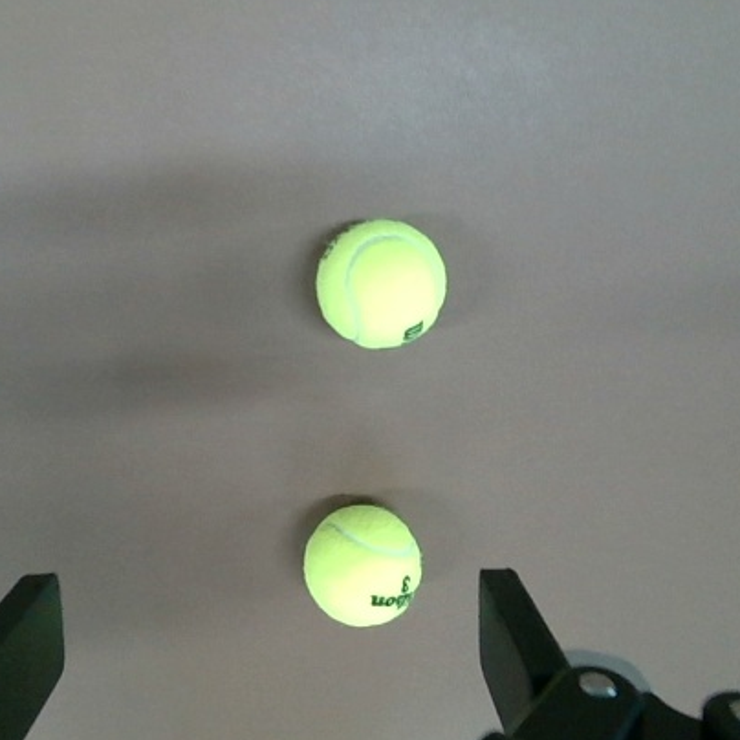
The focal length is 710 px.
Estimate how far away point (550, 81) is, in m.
0.38
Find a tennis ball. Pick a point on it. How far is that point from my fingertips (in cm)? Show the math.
Where the fingertips would meet: at (271, 583), depth: about 16.4 cm
Tennis ball: at (380, 272), depth: about 35.0 cm
Ahead = object depth - fingertip depth = 35.0 - 16.4 = 18.6 cm
Right of the fingertips: about 4.1 cm
Down from the fingertips: about -8.6 cm
Straight-line distance = sqrt(ahead^2 + right^2 + down^2) = sqrt(18.6^2 + 4.1^2 + (-8.6)^2) = 20.9 cm
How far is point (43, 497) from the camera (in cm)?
43.5
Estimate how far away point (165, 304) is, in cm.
40.6
